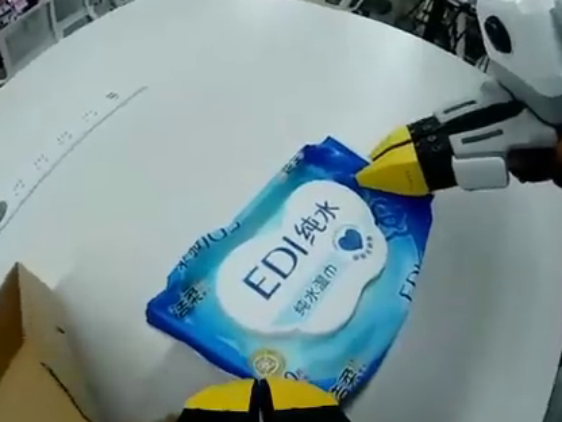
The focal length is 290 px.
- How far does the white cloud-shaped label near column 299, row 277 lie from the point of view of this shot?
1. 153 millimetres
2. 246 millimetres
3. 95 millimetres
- 1
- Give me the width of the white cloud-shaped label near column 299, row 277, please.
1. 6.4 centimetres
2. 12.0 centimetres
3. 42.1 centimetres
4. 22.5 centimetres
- 1
